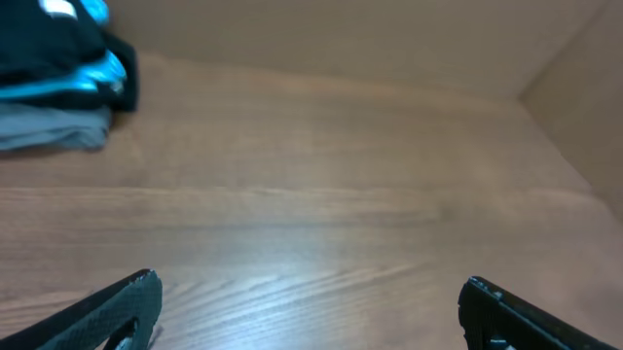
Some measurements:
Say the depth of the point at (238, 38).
approximately 0.725 metres
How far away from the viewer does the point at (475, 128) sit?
approximately 0.892 metres
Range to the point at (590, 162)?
approximately 0.873 metres
